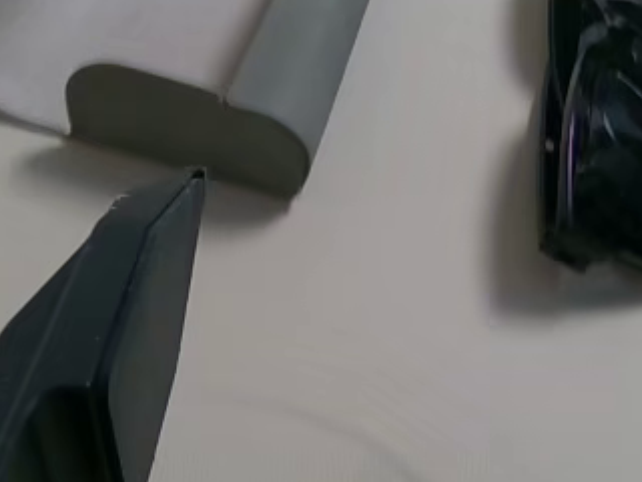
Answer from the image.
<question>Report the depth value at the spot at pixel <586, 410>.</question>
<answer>7.2 in</answer>
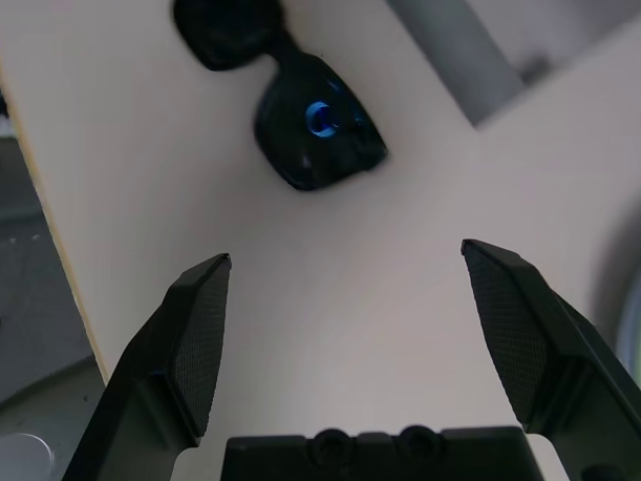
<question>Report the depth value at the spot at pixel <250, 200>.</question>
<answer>8.3 in</answer>
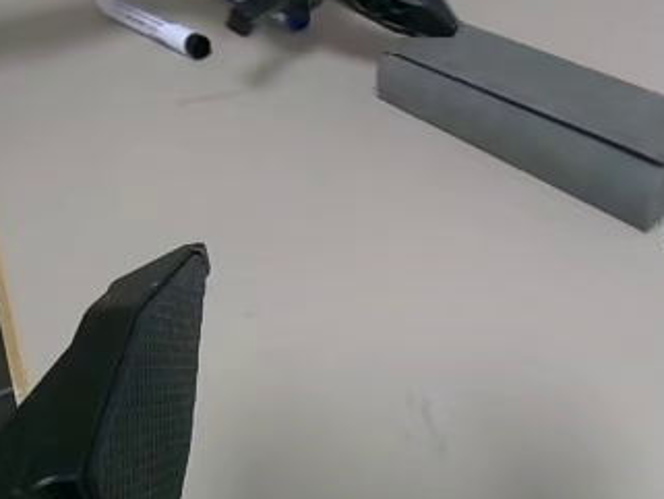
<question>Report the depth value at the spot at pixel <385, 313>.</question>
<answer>11.4 in</answer>
